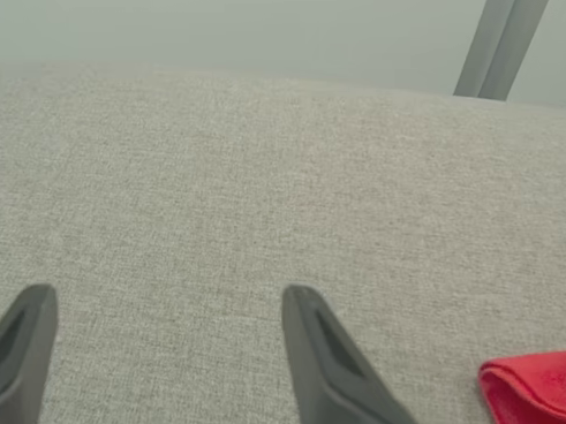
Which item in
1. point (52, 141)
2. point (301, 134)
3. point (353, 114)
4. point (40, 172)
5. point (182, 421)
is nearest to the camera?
point (182, 421)

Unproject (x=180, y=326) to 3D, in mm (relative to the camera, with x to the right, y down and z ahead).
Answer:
(-39, 45, 215)

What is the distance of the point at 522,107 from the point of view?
1.516 feet

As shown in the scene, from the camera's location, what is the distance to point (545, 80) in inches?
31.36

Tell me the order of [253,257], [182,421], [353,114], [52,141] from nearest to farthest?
1. [182,421]
2. [253,257]
3. [52,141]
4. [353,114]

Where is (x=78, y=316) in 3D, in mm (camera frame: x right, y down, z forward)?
(-80, 41, 210)

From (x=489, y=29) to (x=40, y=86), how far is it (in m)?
0.56

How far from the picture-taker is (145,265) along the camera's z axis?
0.785ft

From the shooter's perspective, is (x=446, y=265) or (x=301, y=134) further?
(x=301, y=134)

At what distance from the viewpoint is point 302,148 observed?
34.2 cm

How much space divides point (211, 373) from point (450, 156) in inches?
8.52

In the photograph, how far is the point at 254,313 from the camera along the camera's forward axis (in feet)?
0.74

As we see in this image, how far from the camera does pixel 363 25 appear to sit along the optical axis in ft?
2.44

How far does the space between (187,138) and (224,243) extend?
10.2 cm

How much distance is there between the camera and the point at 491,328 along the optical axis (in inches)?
9.49

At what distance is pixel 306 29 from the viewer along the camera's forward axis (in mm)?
745

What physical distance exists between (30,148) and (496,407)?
0.865ft

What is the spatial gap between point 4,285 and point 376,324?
0.506 feet

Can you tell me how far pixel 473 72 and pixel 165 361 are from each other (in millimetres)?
680

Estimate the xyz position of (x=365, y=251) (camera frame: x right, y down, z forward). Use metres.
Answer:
(0.036, 0.018, 0.267)

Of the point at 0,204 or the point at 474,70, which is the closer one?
the point at 0,204

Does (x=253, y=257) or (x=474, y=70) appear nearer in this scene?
(x=253, y=257)

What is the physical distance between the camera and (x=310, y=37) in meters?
0.75
